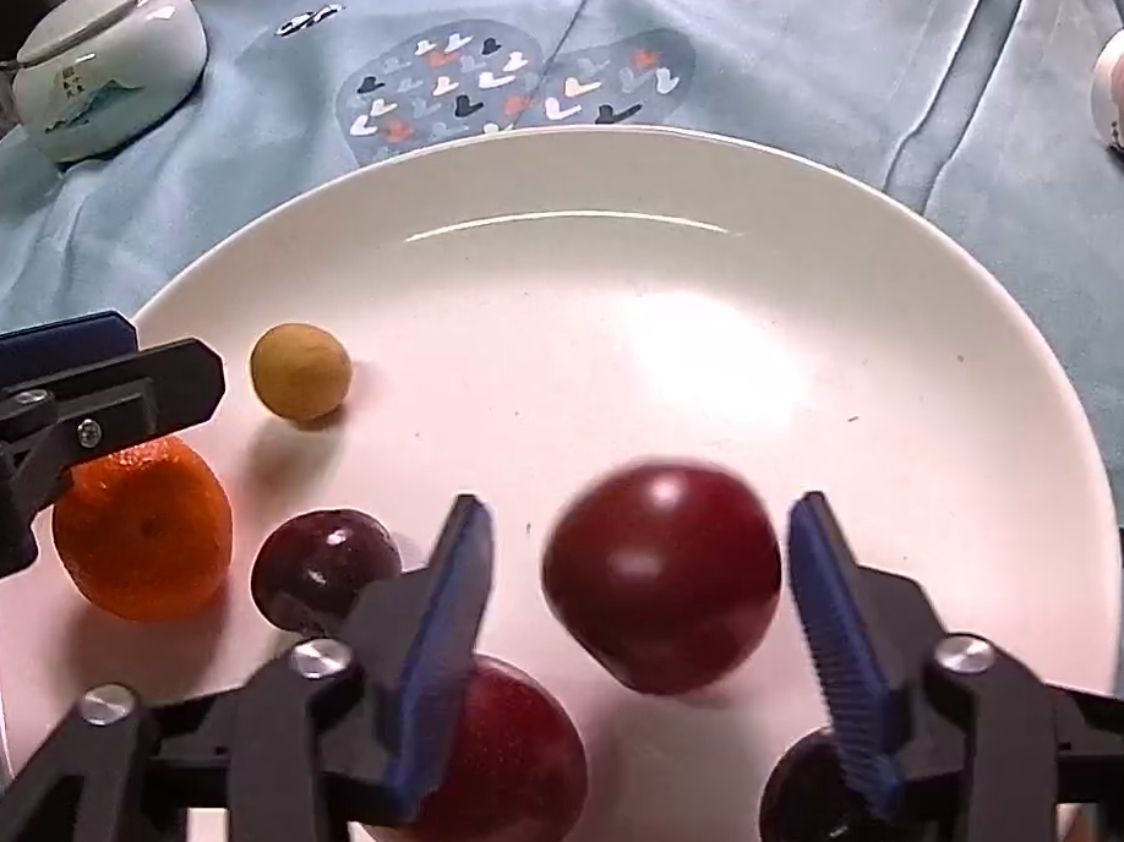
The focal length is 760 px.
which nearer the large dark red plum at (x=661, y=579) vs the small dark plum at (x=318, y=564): The large dark red plum.
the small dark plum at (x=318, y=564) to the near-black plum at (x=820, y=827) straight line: 10.4 centimetres.
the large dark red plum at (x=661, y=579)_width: 3.6 centimetres.
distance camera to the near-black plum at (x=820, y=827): 9.4 centimetres.
